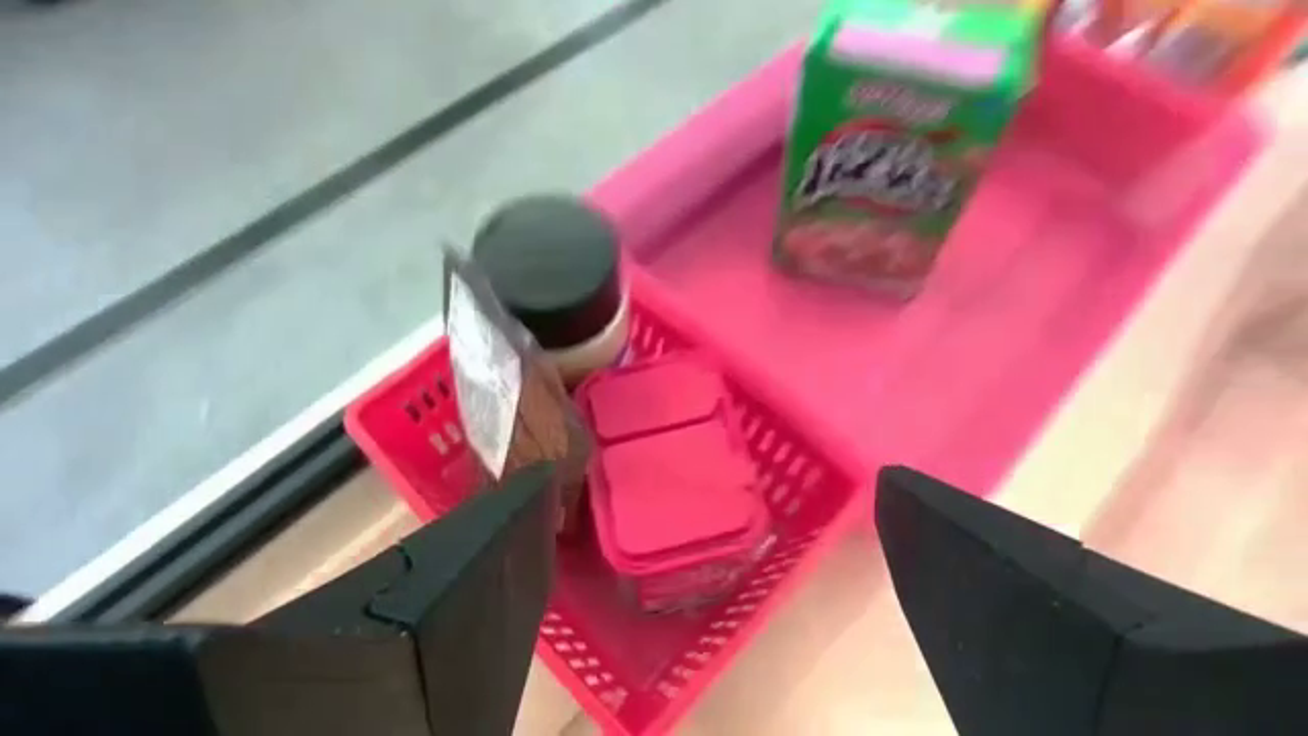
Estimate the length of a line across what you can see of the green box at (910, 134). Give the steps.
Real span ≈ 7.1 cm
Endpoints: (794, 106), (988, 154)
Apparent span = √((988 - 794)² + (154 - 106)²) = 200 px
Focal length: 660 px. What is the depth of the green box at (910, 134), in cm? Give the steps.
Depth = focal length · real span / apparent span = 660 · 7.1 / 200 = 23.4 cm
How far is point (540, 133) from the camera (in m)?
1.578
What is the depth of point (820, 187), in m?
0.274
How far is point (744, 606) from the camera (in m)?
0.220
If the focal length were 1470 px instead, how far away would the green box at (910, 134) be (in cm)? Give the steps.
Depth = focal length · real span / apparent span = 1470 · 7.1 / 200 = 52.2 cm
